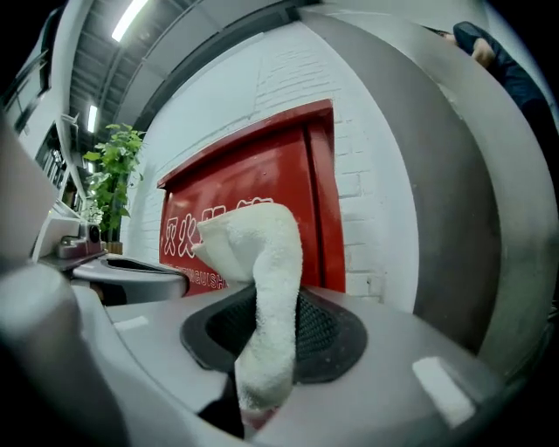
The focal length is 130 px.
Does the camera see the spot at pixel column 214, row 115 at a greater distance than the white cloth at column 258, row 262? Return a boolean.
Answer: True
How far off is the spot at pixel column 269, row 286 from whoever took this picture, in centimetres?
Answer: 8.1 centimetres from the camera.
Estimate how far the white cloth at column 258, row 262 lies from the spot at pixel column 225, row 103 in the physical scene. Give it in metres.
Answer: Roughly 0.949 metres in a straight line.
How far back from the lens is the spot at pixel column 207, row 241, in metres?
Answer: 0.109 metres from the camera.
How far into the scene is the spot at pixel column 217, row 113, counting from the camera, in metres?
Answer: Depth: 0.629 metres.
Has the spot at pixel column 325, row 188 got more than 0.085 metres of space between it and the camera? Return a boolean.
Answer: True
